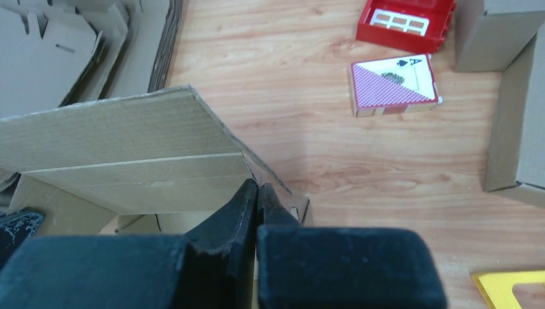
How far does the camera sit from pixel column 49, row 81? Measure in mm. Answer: Around 405 mm.
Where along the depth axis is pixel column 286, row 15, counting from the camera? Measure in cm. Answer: Around 40.6 cm.
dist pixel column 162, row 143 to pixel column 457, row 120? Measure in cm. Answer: Around 32.8 cm.
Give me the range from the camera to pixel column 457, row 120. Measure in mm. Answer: Around 316 mm.
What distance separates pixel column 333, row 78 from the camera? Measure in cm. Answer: Around 36.2 cm.
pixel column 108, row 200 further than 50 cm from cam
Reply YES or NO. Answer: NO.
